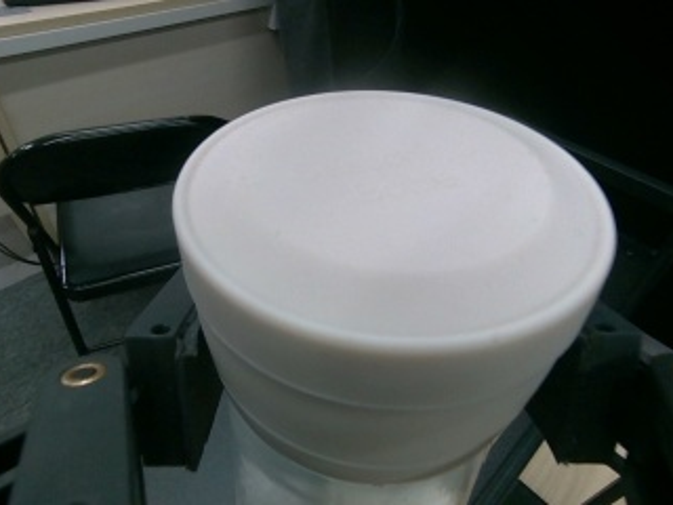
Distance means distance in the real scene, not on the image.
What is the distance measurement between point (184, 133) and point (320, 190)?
70.2 cm

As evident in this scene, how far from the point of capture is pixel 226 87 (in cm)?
150.8

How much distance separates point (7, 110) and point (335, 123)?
1.31m

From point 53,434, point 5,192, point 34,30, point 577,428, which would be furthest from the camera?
point 34,30

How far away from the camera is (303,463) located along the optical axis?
6.6 centimetres

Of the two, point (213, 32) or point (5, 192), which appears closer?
point (5, 192)

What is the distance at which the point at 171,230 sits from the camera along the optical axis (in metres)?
0.98

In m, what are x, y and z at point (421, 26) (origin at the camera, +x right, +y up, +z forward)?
(0.245, 0.652, 1.323)

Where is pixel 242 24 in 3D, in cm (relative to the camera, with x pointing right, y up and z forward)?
(-29.5, 72.0, 142.4)

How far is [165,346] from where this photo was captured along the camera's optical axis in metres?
0.07

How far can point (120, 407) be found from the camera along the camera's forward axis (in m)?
0.06

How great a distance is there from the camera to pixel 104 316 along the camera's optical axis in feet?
3.93

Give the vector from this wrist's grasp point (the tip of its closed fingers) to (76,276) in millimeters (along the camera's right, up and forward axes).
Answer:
(-509, -39, 749)

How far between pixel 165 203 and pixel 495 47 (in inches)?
36.40

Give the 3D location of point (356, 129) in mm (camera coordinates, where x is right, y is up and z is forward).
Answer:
(3, 20, 76)

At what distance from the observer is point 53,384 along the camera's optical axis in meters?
0.06

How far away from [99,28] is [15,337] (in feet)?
2.69

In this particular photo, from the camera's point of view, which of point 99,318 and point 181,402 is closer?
point 181,402

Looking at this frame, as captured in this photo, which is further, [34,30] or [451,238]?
[34,30]

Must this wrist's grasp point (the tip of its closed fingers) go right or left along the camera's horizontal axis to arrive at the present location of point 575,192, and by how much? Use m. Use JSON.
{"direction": "right", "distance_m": 0.029}

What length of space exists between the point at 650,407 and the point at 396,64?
1.41 meters

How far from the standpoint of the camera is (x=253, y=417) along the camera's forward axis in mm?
66

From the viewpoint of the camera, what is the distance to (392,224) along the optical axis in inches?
2.40

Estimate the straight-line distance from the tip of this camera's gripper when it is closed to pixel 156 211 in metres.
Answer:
1.00

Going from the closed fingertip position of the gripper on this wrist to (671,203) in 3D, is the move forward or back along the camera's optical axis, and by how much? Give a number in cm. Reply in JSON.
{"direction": "forward", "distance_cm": 16.0}

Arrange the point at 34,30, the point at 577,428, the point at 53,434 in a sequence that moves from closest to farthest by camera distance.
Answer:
the point at 53,434 < the point at 577,428 < the point at 34,30

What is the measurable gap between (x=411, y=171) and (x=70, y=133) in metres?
0.70
